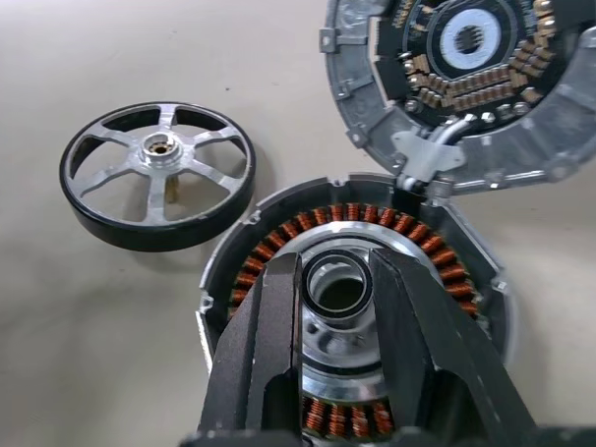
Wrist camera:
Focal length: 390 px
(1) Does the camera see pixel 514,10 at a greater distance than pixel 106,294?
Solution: no
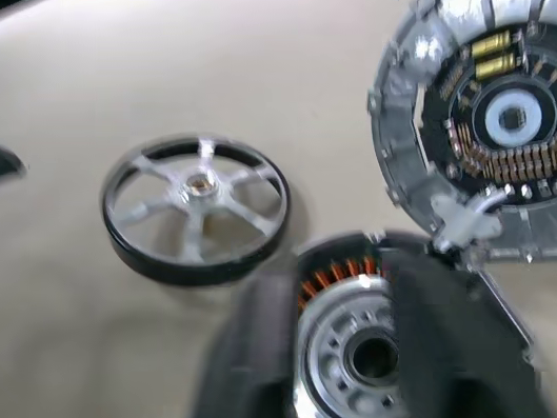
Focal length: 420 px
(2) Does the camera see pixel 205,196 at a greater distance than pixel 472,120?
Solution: yes
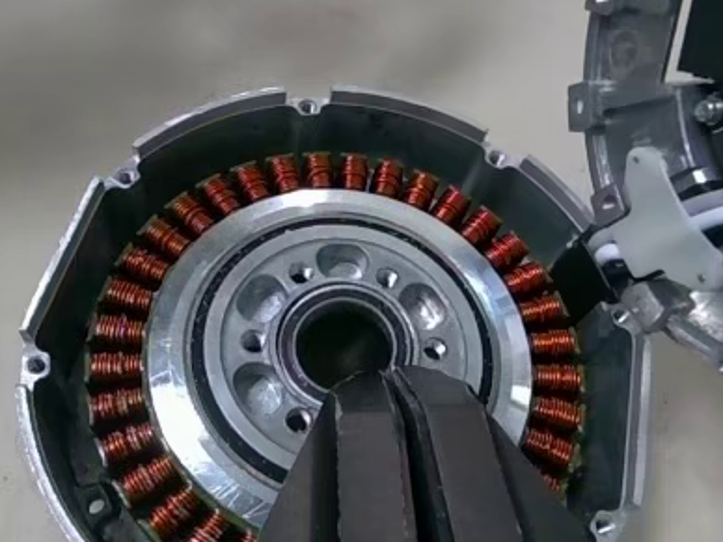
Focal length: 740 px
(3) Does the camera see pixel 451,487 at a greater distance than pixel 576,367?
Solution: no
